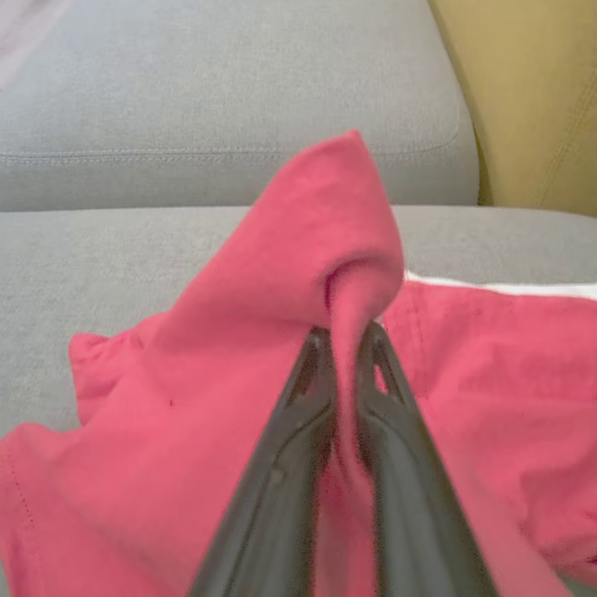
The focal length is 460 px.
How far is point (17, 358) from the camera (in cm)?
25.0
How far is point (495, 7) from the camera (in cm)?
51.1
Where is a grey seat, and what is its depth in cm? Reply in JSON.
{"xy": [242, 44], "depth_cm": 51.6}
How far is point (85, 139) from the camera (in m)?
0.45
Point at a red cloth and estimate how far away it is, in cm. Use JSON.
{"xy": [551, 417], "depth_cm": 19.2}
